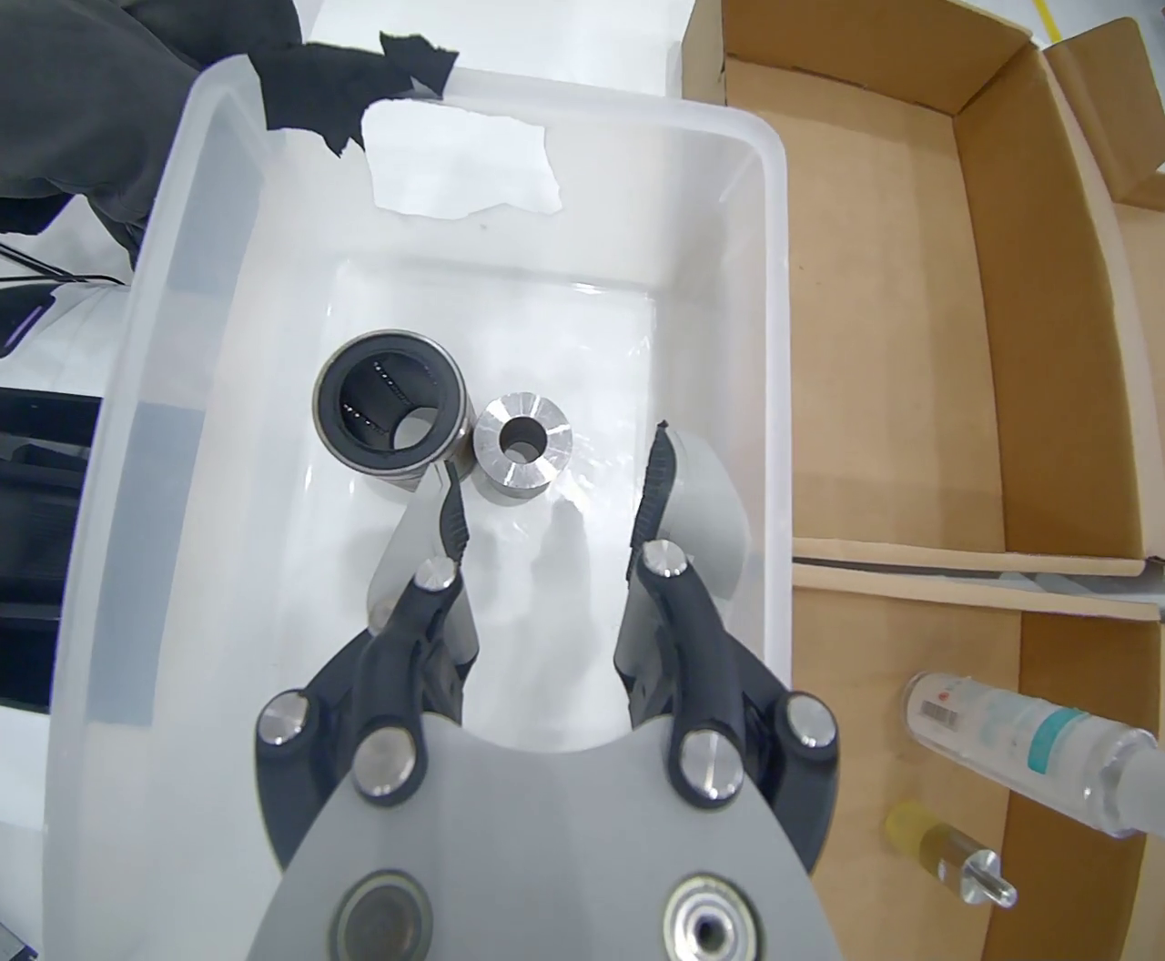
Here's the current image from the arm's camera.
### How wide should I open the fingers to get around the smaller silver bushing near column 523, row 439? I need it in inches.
Around 1.6 inches across.

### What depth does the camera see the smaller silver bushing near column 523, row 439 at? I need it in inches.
7.3 inches, roughly.

